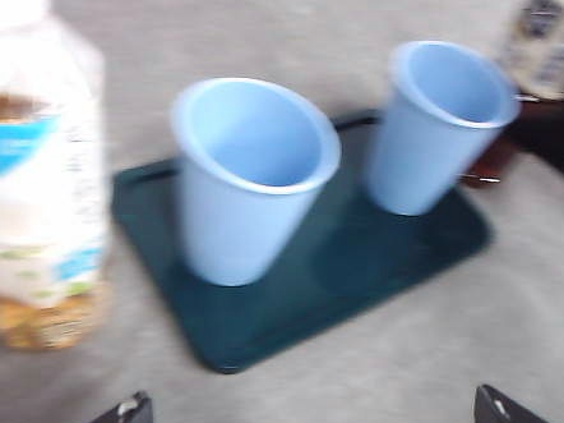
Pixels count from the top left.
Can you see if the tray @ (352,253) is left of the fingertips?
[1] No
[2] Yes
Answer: [1]
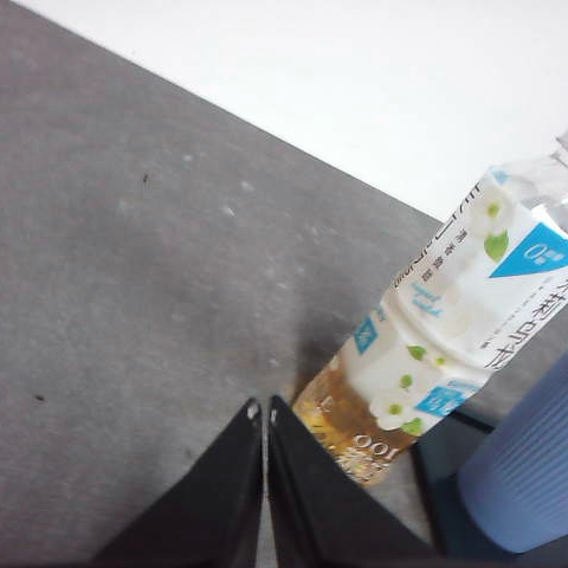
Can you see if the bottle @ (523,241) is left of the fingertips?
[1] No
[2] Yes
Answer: [1]
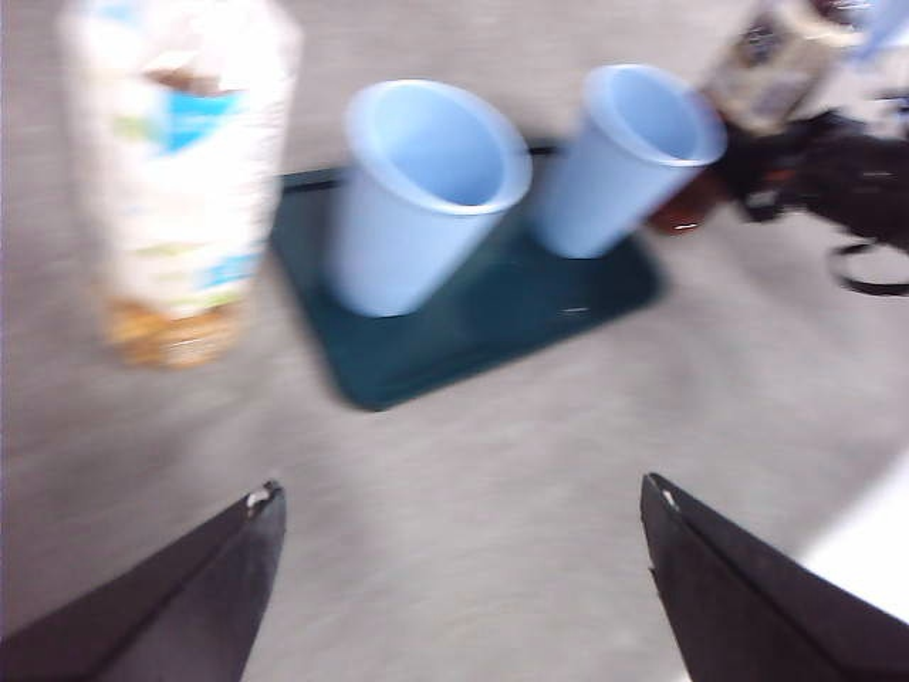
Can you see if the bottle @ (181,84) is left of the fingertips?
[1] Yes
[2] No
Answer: [1]
